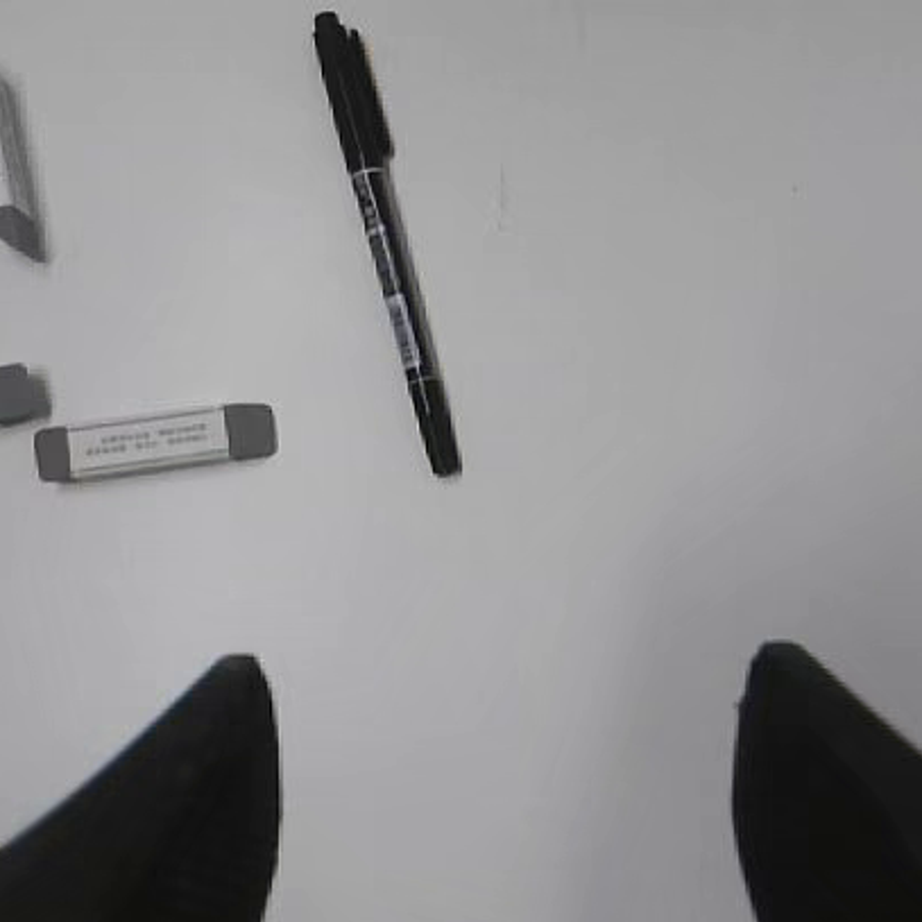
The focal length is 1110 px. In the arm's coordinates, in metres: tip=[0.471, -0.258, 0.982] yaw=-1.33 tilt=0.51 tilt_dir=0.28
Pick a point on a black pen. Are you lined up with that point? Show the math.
Black pen: at (361, 123)
Where the gripper would land: (514, 644)
Offset right in the picture ≈ -0.042 m
Offset up in the picture ≈ 0.150 m
Picture right, in the arm's axes = (cos(yaw), sin(yaw)) = (cos(-1.33), sin(-1.33)) = (0.238, -0.971)
Picture up, in the arm's axes = (-sin(yaw), cos(yaw)) = (0.971, 0.238)
Move = offset right × picture right + offset up × picture up = -0.042 × (0.238, -0.971) + 0.150 × (0.971, 0.238) = (0.136, 0.076) m
Goal = tip + move = (0.471, -0.258) + (0.136, 0.076) = (0.607, -0.182) m
Distance to move = √(0.136² + 0.076²) = 0.156 m
Lined up (within 0.02 m)? 0.156 ≥ 0.02, so no
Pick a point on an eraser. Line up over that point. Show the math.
Eraser: at (238, 431)
Where the gripper would land: (514, 644)
Offset right in the picture ≈ -0.078 m
Offset up in the picture ≈ 0.061 m
Picture right, in the arm's axes = (cos(yaw), sin(yaw)) = (cos(-1.33), sin(-1.33)) = (0.238, -0.971)
Picture up, in the arm's axes = (-sin(yaw), cos(yaw)) = (0.971, 0.238)
Move = offset right × picture right + offset up × picture up = -0.078 × (0.238, -0.971) + 0.061 × (0.971, 0.238) = (0.041, 0.090) m
Goal = tip + move = (0.471, -0.258) + (0.041, 0.090) = (0.512, -0.168) m
Distance to move = √(0.041² + 0.090²) = 0.099 m
Lined up to begin with (within 0.02 m)? 0.099 ≥ 0.02, so no
